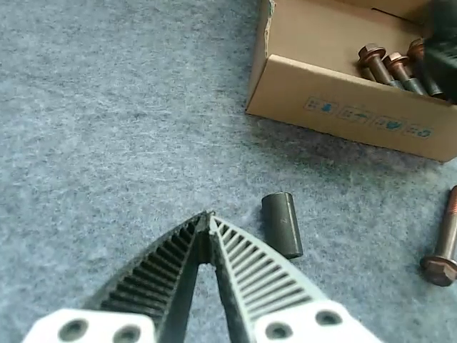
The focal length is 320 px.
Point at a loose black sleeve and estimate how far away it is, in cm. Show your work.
Position in the image: (282, 225)
Edge pixels: (263, 229), (297, 223)
Size in the image = sqrt((297 - 263)^2 + (229 - 223)^2) = 35 px
Actual size: about 1.9 cm
Depth = focal length * actual size / size in the image = 320 * 1.9 / 35 = 17.4 cm
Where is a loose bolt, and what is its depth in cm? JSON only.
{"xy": [444, 246], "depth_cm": 18.9}
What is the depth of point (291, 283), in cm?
9.1
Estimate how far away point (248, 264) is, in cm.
10.0
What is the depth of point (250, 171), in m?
0.20
